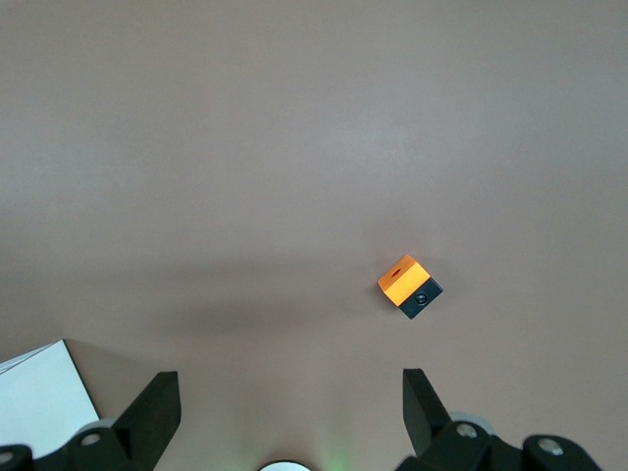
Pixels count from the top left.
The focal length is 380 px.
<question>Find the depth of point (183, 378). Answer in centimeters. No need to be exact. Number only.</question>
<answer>70</answer>
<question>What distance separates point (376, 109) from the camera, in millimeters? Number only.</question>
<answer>635</answer>
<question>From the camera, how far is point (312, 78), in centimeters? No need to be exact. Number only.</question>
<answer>63</answer>
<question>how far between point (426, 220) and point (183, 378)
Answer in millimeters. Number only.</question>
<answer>526</answer>
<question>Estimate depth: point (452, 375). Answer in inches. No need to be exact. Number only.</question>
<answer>27</answer>
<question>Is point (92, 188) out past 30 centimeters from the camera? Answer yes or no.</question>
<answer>Yes.</answer>
